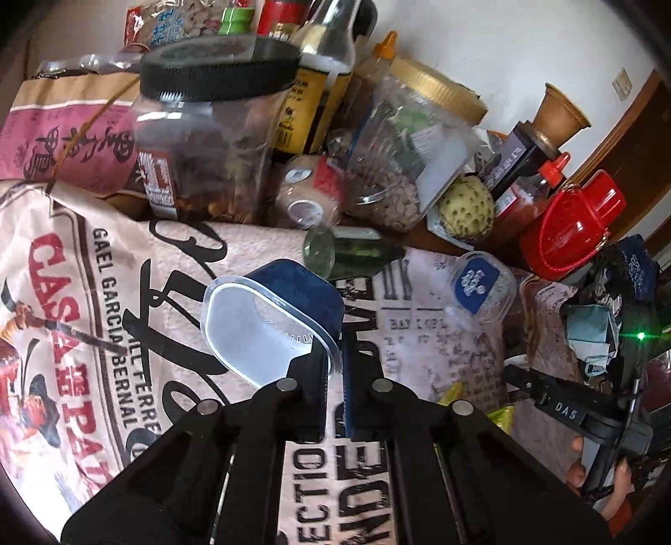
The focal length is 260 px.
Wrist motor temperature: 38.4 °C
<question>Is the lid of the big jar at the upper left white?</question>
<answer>No, it's black</answer>
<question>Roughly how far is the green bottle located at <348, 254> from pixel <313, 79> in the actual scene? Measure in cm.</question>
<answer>15.2</answer>
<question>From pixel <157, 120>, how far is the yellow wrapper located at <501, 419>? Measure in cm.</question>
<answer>30.3</answer>
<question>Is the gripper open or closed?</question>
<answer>The gripper is partly open, with a gap between its fingers.</answer>
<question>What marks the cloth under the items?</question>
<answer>Printed words and pictures</answer>
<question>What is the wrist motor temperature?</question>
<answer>The wrist motor temperature is 38.4 °C.</answer>
